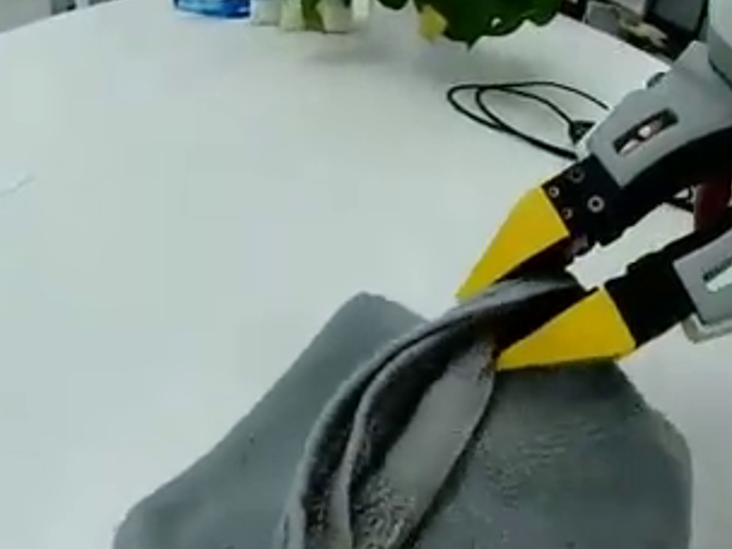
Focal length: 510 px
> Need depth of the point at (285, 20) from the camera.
0.670m
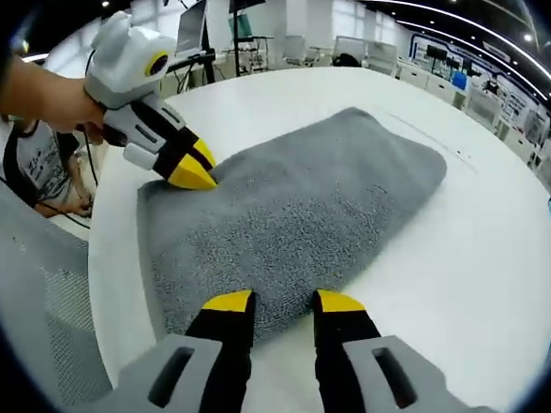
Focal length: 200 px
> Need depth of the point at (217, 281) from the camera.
0.125m
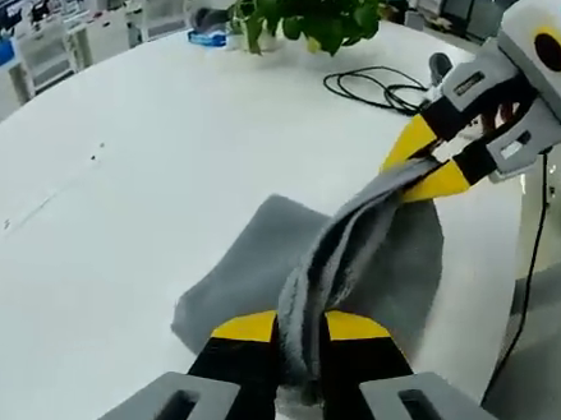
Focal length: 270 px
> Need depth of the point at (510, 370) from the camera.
0.175m
